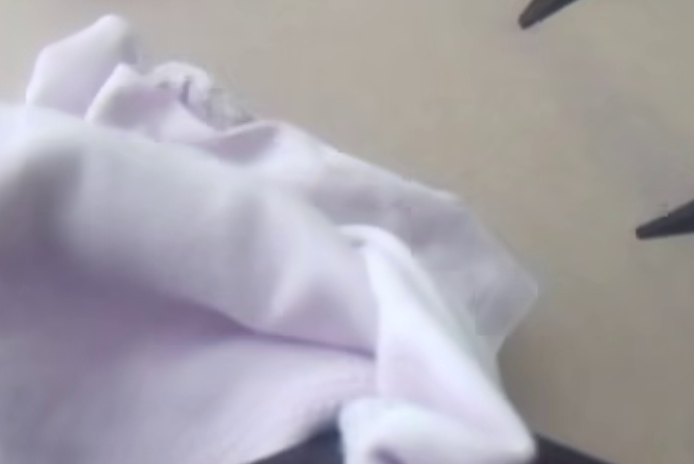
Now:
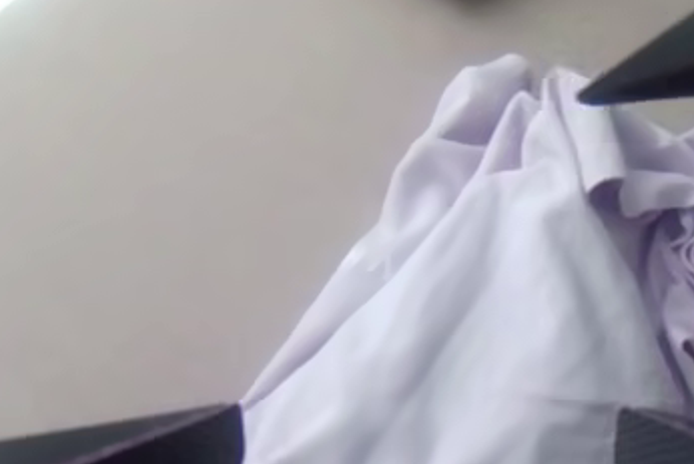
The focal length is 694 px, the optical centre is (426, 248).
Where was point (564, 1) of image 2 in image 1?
out of view
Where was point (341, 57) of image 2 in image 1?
out of view
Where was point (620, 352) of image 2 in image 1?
out of view
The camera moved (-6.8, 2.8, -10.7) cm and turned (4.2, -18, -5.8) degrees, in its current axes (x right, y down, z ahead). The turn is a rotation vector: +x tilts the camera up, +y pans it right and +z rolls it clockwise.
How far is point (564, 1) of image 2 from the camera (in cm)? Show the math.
Same point in image 1: out of view, so can't triangulate
Depth by eye ~ 44.4 cm
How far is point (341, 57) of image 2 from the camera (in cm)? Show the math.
Same point in image 1: out of view, so can't triangulate
Depth by eye ~ 37.3 cm
